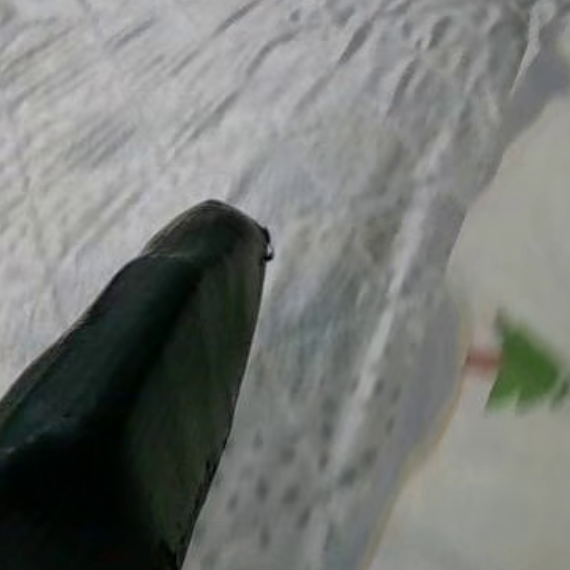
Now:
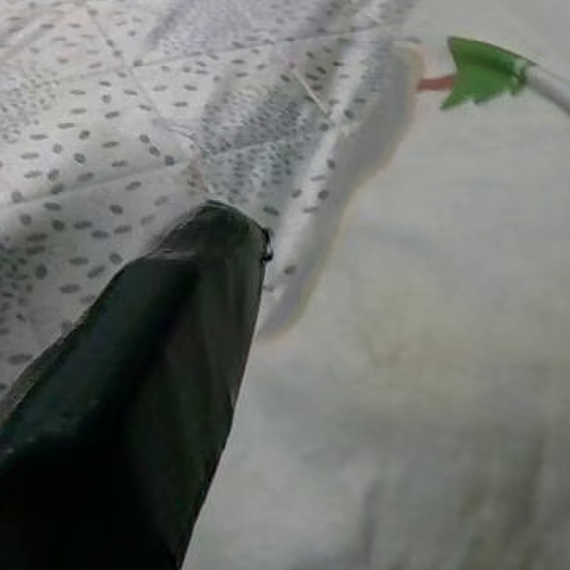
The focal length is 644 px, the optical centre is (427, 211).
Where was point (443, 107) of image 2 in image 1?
[488, 403]
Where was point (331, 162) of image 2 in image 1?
[387, 350]
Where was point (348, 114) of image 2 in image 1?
[405, 287]
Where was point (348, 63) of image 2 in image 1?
[406, 228]
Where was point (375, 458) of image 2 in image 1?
out of view
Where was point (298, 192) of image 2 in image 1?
[355, 385]
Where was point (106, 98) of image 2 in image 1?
hidden
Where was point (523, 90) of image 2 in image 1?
[565, 401]
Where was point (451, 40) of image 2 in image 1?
[499, 312]
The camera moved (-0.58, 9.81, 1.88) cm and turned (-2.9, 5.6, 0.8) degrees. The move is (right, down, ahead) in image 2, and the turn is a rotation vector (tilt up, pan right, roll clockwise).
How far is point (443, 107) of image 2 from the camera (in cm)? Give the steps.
Same point in image 1: (488, 403)
Lens distortion: small
Corrected for the turn = (488, 403) rotated by (2.9, -5.6, -0.8) degrees = (427, 367)
Shift in y = 367 − 107 = 260 px
Pixels from centre = 367 − 211 = 156 px
Depth = (focal length × move down − pixels from centre × move ahead) / shift = (644 × 9.81 − 156 × 1.88) / 260 = (6317.64 − 293.28) / 260 = 6024.36 / 260 = 23.2 cm
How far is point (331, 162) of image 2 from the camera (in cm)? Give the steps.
Same point in image 1: (387, 350)
Lens distortion: small
Corrected for the turn = (387, 350) rotated by (2.9, -5.6, -0.8) degrees = (326, 318)
Shift in y = 318 − 162 = 156 px
Pixels from centre = 318 − 211 = 107 px
Depth = (focal length × move down − pixels from centre × move ahead) / shift = (644 × 9.81 − 107 × 1.88) / 156 = (6317.64 − 201.16) / 156 = 6116.48 / 156 = 39.2 cm
